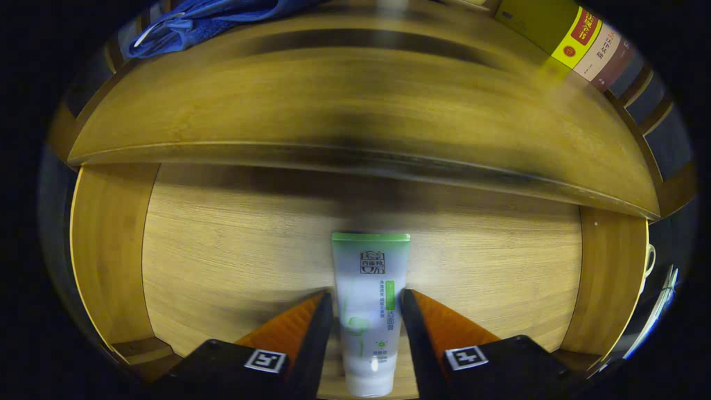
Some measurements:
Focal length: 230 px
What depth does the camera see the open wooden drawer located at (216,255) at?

16.3cm

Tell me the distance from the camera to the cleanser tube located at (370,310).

14.1cm

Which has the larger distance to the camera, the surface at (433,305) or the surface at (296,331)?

The surface at (433,305)

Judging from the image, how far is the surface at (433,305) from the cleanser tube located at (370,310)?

4.5cm

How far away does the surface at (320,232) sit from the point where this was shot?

16.4cm

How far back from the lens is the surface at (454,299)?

15.5cm

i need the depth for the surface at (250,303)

15.6cm

